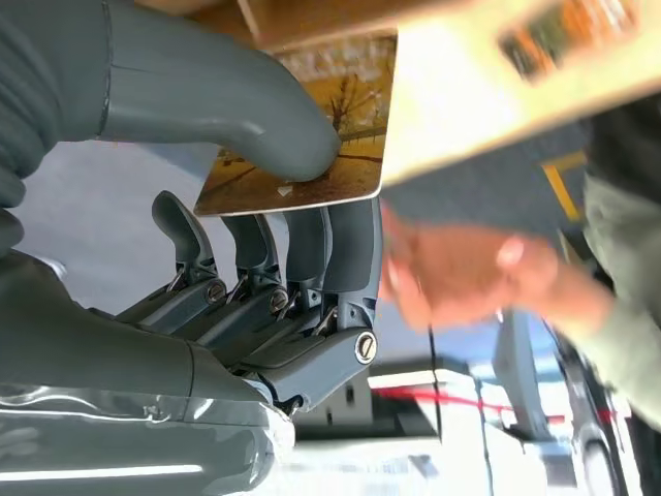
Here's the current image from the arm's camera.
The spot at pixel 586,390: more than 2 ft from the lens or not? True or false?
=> true
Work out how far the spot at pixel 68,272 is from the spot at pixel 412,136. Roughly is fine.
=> About 7 ft.
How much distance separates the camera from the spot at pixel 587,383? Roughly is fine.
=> About 4 ft from the camera.
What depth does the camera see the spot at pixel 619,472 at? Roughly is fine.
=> Around 4 ft.
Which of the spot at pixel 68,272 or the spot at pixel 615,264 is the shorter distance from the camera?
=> The spot at pixel 615,264 is the nearer one.
